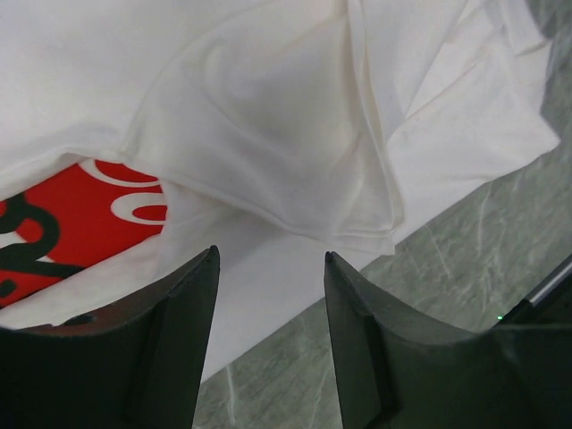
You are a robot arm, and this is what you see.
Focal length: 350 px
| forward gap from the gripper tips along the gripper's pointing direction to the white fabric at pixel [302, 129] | 9 cm |
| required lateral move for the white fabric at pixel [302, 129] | right |
